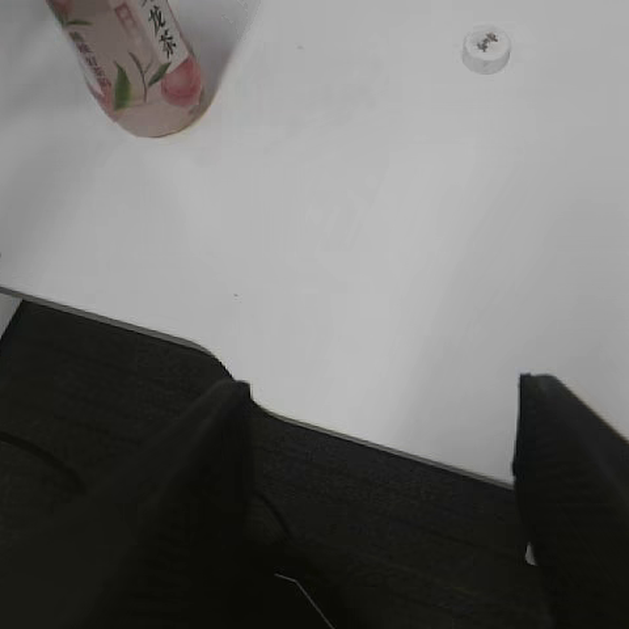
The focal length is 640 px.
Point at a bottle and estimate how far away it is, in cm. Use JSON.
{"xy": [140, 66], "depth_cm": 34.1}
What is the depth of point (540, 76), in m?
0.403
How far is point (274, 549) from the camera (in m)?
1.054
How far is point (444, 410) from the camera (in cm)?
32.7
